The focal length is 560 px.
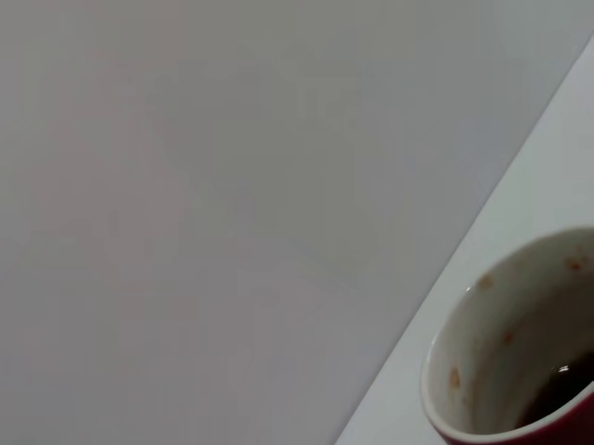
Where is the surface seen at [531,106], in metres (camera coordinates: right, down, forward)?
(0.237, -0.117, 0.562)

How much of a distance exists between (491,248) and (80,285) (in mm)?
318

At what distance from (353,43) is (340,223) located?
0.154m

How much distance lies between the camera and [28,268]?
0.328 metres

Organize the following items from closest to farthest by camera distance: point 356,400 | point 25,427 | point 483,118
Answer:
point 25,427 < point 356,400 < point 483,118

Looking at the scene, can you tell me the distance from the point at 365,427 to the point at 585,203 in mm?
230

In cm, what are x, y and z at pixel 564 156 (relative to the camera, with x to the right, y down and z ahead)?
(23.0, -5.8, 48.0)

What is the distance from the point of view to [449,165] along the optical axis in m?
0.509

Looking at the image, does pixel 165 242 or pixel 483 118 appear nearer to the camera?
pixel 165 242

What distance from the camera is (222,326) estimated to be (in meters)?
0.380

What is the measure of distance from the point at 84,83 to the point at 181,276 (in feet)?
0.443

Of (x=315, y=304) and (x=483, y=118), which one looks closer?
(x=315, y=304)

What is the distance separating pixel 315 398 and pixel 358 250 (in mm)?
116

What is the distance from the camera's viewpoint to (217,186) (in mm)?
390

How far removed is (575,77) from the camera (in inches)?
22.29

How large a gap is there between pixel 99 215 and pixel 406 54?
0.301 m

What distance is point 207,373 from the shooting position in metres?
0.363

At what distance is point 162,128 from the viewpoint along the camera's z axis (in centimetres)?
37.5

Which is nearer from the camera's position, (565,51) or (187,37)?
(187,37)

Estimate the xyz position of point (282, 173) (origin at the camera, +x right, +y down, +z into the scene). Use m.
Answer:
(-0.006, -0.038, 0.418)

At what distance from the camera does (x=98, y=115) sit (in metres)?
0.356

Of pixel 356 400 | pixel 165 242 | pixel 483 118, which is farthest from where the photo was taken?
pixel 483 118

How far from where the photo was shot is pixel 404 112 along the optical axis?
48.9 cm
